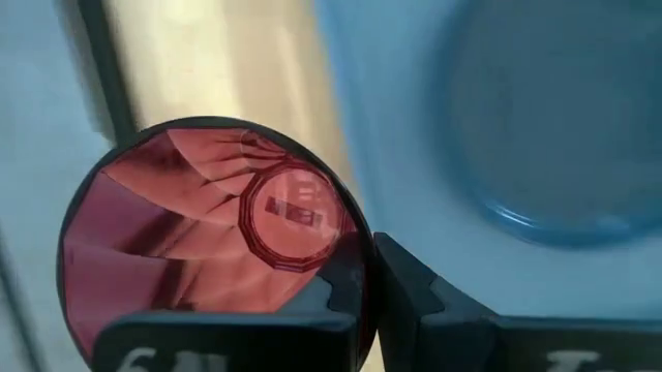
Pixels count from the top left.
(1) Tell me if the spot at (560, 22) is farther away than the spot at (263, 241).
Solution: yes
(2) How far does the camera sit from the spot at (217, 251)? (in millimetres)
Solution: approx. 116 millimeters
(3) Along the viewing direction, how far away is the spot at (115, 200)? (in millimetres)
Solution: approx. 107 millimeters
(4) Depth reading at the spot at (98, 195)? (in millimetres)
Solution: approx. 106 millimeters
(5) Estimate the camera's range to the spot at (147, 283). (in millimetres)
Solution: approx. 109 millimeters
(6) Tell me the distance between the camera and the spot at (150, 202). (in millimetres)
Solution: approx. 111 millimeters
